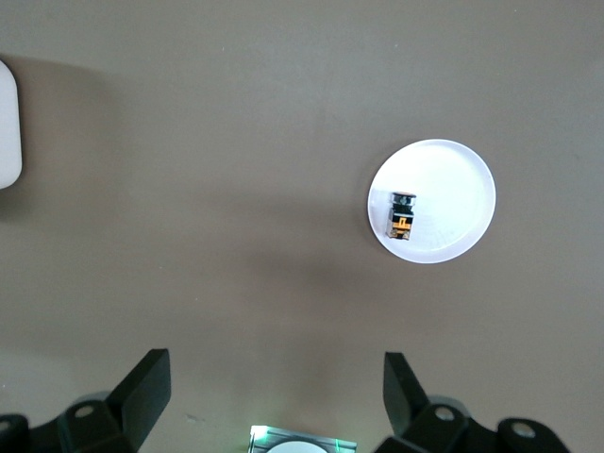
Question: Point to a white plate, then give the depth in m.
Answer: x=432, y=200, 0.547 m

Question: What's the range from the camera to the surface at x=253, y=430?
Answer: 0.674 m.

